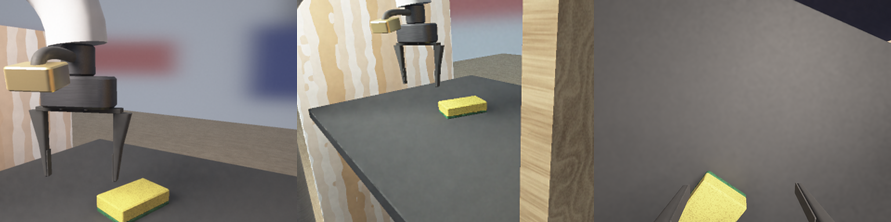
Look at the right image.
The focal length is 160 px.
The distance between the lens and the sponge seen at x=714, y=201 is 21.5 cm.
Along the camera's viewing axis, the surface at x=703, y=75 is 21.8 cm out.
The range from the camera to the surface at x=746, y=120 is 22.7 cm.
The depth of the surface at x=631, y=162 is 23.6 cm.
